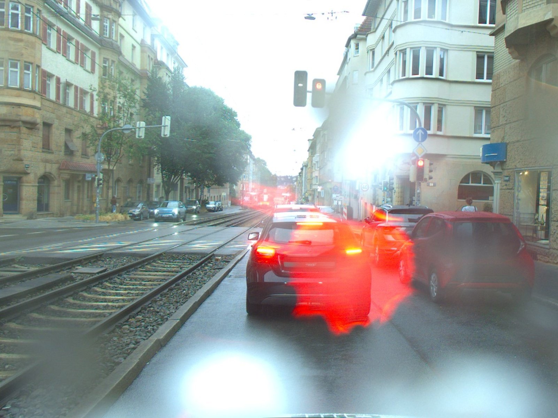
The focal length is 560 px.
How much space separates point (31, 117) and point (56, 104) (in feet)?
15.2

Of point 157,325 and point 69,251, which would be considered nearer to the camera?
point 157,325

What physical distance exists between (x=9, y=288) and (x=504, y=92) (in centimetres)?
1529

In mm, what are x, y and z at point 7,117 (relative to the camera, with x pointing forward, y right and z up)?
(34021, -16013, 5122)

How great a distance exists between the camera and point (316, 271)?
754cm

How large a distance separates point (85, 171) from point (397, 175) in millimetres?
23279

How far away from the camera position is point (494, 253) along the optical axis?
8848 millimetres

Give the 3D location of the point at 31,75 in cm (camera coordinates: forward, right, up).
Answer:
(3491, -1498, 771)

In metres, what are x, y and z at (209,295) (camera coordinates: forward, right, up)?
(9.64, -1.18, -1.40)

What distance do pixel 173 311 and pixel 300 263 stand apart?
199 centimetres

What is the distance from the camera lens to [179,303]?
867cm

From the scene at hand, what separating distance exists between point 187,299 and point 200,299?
0.25m

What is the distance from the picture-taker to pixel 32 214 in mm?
36126

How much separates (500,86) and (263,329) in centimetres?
1440

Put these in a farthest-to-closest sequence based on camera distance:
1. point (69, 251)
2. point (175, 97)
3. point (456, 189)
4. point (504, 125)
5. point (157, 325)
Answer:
point (175, 97) > point (456, 189) > point (504, 125) > point (69, 251) > point (157, 325)

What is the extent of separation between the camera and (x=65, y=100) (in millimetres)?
40745

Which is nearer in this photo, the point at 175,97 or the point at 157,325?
the point at 157,325

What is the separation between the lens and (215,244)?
20.7m

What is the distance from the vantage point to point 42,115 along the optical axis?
36.9 m

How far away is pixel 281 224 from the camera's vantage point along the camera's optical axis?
7693mm

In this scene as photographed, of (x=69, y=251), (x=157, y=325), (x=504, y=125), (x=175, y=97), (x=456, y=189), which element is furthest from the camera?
(x=175, y=97)

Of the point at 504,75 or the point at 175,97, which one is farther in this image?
the point at 175,97

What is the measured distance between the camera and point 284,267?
24.9ft
